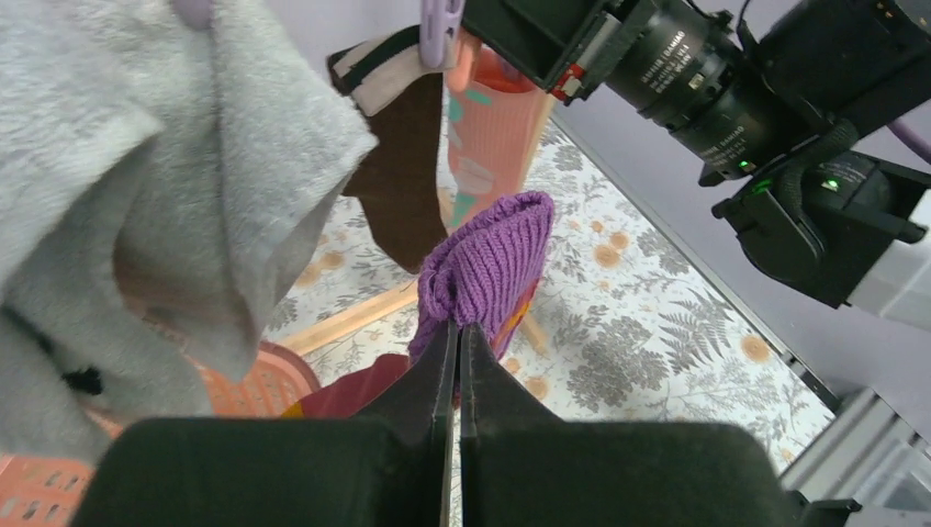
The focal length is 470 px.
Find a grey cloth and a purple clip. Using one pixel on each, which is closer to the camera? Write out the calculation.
Grey cloth: pixel (186, 145), depth ≈ 15.9 cm
Purple clip: pixel (435, 30), depth ≈ 26.3 cm
Comparison: 15.9 < 26.3
Answer: grey cloth
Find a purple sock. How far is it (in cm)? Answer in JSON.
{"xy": [483, 268], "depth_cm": 14.2}
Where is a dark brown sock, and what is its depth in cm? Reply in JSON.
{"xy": [392, 183], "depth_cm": 36.8}
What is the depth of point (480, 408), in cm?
7.9
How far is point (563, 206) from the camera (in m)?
0.739
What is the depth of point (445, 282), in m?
0.142
